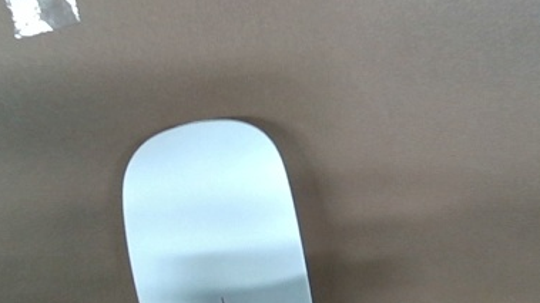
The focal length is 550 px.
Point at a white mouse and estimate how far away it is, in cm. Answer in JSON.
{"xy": [222, 269], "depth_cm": 18.9}
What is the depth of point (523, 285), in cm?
20.4
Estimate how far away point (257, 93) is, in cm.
19.4
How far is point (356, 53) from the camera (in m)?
0.191
